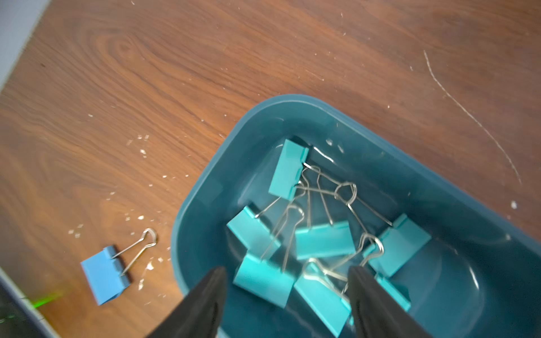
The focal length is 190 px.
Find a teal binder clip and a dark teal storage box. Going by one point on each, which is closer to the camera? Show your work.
Teal binder clip: at (294, 154), depth ≈ 18.4 cm
Dark teal storage box: at (470, 279), depth ≈ 15.8 cm
Comparison: 15.8 < 18.4
Closer: dark teal storage box
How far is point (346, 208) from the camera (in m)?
0.184
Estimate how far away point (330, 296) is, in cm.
16.5
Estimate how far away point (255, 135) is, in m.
0.163
